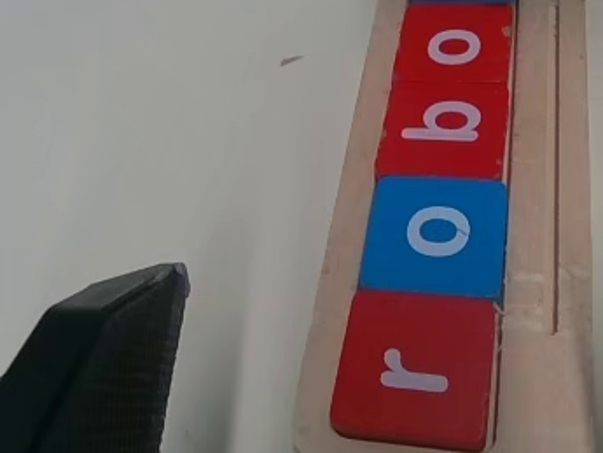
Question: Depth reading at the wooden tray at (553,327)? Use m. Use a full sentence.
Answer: From the lens, the wooden tray at (553,327) is about 0.127 m away.

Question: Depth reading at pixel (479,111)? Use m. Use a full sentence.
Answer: From the lens, pixel (479,111) is about 0.157 m away.

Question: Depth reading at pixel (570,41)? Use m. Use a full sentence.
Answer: From the lens, pixel (570,41) is about 0.168 m away.

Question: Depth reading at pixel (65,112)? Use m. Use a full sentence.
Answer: From the lens, pixel (65,112) is about 0.205 m away.

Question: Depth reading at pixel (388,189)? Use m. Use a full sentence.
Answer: From the lens, pixel (388,189) is about 0.148 m away.

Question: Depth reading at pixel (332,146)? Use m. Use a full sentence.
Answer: From the lens, pixel (332,146) is about 0.173 m away.

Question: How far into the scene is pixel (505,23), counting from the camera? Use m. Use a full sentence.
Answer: The distance between the camera and pixel (505,23) comes out to 0.171 m.

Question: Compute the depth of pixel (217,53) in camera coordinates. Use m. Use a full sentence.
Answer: The estimated depth of pixel (217,53) from the camera is 0.204 m.

